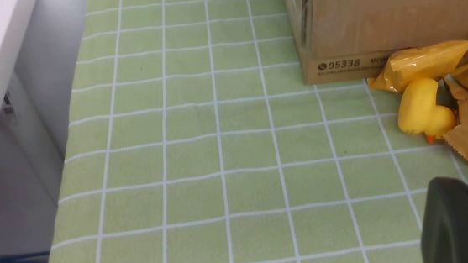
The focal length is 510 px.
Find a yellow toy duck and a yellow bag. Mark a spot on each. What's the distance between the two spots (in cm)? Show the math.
Yellow toy duck: pixel (421, 114), depth ~ 43.0 cm
Yellow bag: pixel (435, 61), depth ~ 43.1 cm
Gap across the image ~ 4.6 cm
Depth gap = 43.1 - 43.0 = 0.1 cm
Distance = sqrt(gap across the image**2 + depth gap**2) = sqrt(4.6**2 + 0.1**2) = 4.6 cm
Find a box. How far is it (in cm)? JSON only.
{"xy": [365, 1], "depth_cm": 41.7}
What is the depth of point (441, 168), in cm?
42.4
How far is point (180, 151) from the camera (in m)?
0.442
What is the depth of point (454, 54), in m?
0.432
